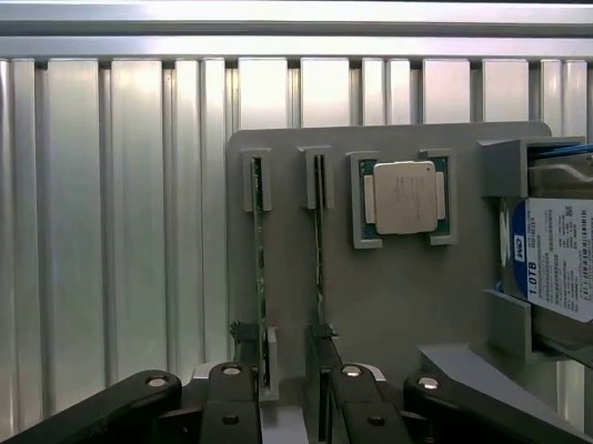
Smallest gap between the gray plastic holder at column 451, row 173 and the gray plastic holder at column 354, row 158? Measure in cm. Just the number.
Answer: 2.8
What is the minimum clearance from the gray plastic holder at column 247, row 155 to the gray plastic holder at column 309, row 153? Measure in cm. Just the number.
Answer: 1.9
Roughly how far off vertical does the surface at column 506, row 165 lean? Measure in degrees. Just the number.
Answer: 1
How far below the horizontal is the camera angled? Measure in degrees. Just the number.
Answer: 82
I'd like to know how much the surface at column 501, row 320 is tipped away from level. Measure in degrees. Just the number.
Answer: 89
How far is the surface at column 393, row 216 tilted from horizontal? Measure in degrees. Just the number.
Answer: 1
